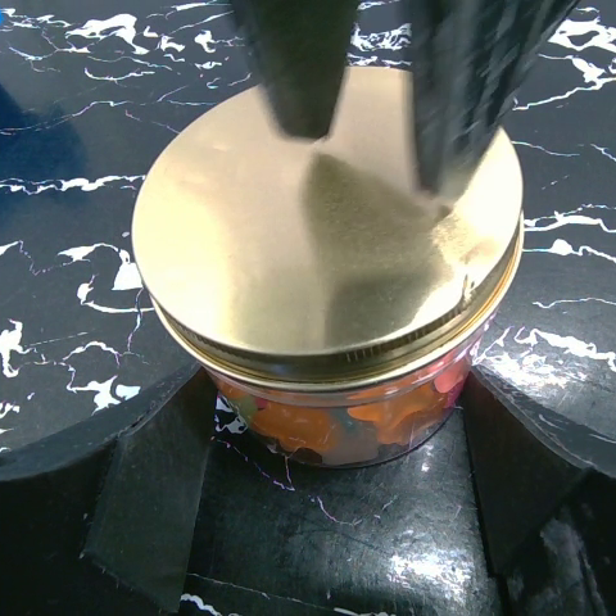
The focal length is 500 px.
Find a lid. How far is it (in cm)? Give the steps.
Pixel: (297, 257)
Opposite edges: (139, 264), (522, 187)
Size in the image = √((522 - 139)² + (264 - 187)²) = 391 px
Physical size ≈ 7.6 cm
Distance from the camera = focal length × physical size / size in the image = 500 × 7.6 / 391 = 9.7 cm
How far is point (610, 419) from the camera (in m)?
0.15
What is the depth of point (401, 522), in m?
0.14
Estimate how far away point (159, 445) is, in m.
0.10
